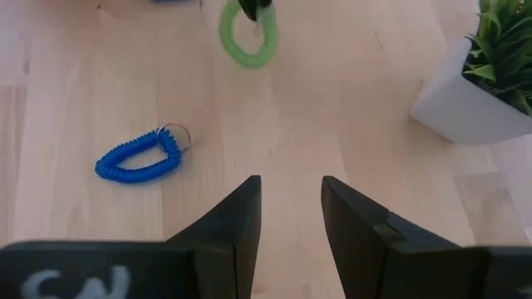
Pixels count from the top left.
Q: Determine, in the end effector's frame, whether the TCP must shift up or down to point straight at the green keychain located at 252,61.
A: up
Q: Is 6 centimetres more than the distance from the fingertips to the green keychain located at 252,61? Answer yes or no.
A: no
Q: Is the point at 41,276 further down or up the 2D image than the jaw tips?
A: down
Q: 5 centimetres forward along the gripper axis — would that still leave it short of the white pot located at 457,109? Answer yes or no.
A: yes
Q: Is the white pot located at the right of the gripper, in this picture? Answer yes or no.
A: yes
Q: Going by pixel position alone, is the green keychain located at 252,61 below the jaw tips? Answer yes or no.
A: no
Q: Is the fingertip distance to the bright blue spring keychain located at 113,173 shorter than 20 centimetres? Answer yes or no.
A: yes
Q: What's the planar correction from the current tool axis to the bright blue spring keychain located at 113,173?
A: left: 11.4 centimetres, down: 2.4 centimetres
